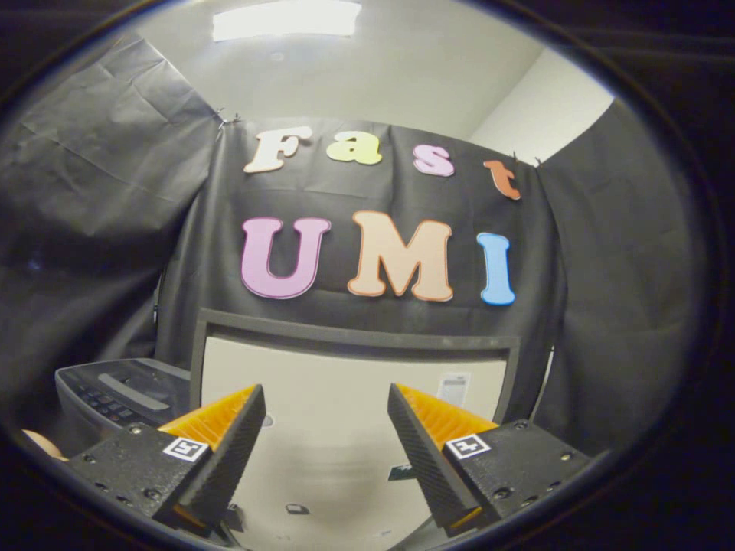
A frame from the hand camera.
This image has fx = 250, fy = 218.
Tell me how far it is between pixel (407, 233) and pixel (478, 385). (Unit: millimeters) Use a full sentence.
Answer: From pixel (407, 233) to pixel (478, 385) it is 649mm.
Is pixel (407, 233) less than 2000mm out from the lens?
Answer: Yes
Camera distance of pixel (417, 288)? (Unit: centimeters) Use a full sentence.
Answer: Pixel (417, 288) sits 75.1cm from the camera.
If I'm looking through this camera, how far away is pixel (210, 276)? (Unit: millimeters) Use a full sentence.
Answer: Pixel (210, 276) is at a depth of 719mm.
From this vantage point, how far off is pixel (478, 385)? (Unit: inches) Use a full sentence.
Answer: Looking through the camera, pixel (478, 385) is about 8.6in away.
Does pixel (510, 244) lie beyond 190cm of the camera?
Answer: No
